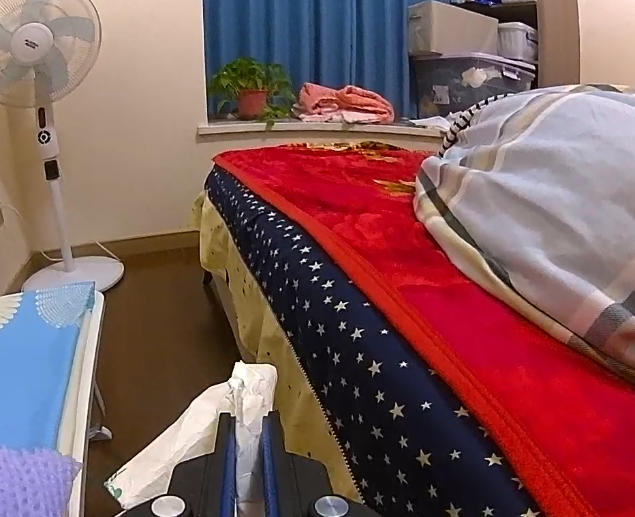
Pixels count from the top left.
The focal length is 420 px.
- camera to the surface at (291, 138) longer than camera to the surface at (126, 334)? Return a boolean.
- True
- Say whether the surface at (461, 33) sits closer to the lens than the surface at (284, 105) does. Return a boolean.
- False
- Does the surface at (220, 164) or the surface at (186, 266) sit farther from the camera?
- The surface at (186, 266) is more distant.
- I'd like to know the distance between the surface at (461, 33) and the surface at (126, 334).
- About 2.31 m.
